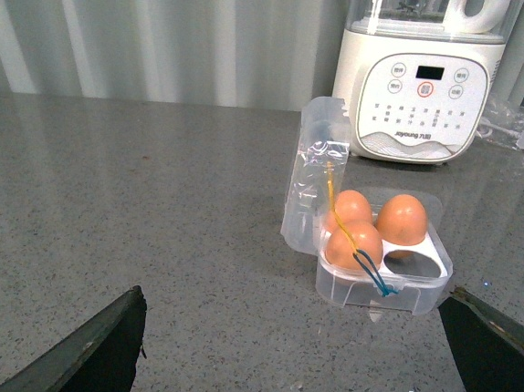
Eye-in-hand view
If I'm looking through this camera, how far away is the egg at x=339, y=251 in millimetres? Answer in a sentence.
It's roughly 275 mm from the lens.

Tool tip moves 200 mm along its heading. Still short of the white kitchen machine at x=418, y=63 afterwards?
Yes

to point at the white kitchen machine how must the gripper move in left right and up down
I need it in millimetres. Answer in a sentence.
That's 186 mm right and 19 mm up.

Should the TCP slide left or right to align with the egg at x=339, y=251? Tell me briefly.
Should be right.

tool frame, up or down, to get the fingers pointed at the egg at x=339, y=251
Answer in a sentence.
Move the gripper down.

